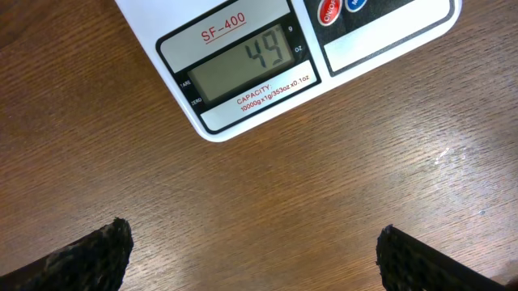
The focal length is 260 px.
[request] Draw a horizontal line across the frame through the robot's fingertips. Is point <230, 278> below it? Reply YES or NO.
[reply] YES.
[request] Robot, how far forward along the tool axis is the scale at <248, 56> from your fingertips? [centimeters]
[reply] The forward offset of the scale at <248, 56> from the gripper's fingertips along the gripper's pointing direction is 6.9 cm.
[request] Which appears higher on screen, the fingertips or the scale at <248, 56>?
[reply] In the photo, the scale at <248, 56> appears higher than the fingertips.
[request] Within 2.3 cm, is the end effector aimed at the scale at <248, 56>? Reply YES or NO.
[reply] NO.
